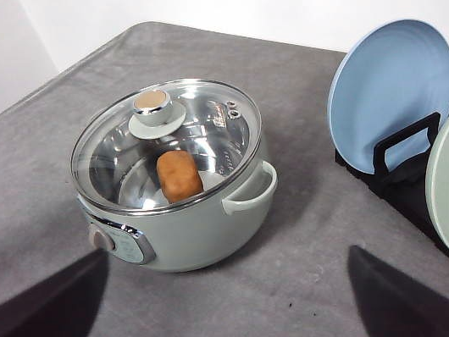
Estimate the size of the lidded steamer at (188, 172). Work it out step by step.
Actual span ≈ 22.5 cm
Edges: (80, 203), (266, 151)
Apparent span = √((266 - 80)² + (203 - 151)²) = 193 px
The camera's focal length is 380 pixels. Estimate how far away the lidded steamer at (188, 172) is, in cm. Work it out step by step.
Depth = focal length × actual span / apparent span = 380 × 22.5 / 193 = 44.3 cm
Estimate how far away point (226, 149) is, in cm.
53.4
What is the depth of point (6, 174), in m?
0.704
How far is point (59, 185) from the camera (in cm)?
65.5
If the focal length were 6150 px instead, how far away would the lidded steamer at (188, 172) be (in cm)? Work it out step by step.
Depth = focal length × actual span / apparent span = 6150 × 22.5 / 193 = 717.0 cm
